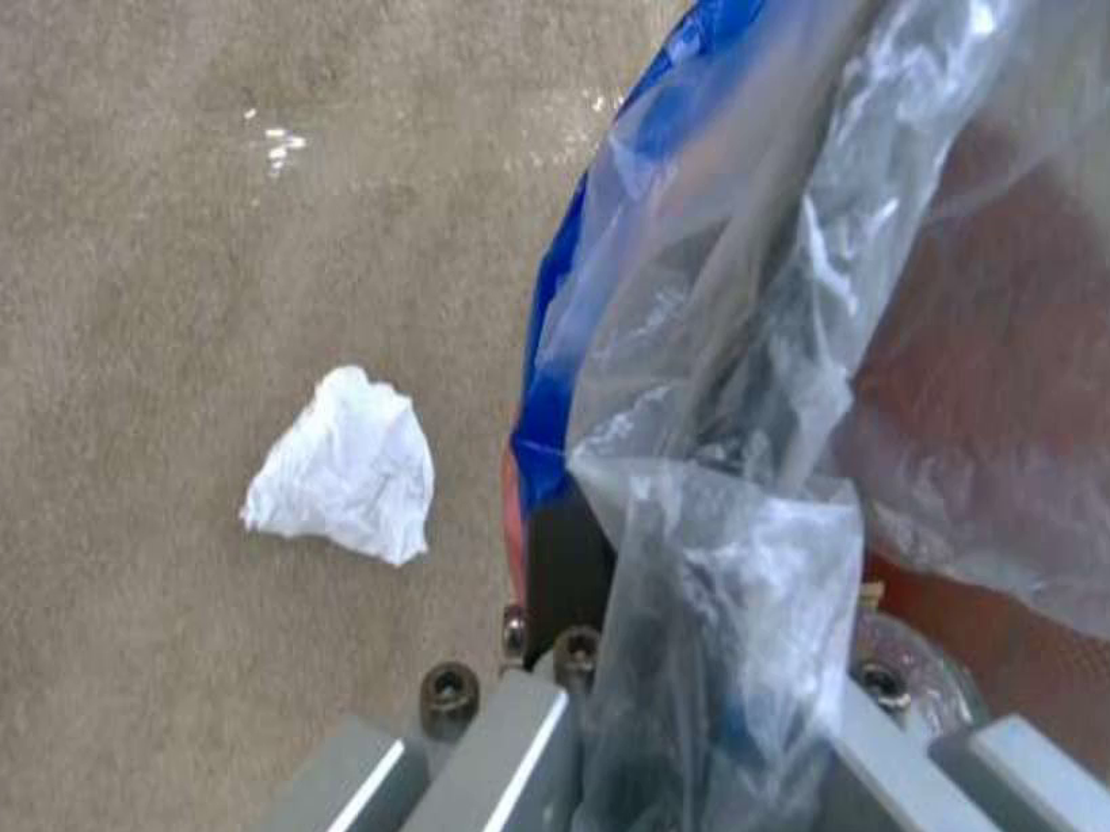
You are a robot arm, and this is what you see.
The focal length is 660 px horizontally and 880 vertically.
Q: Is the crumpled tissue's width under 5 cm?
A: No.
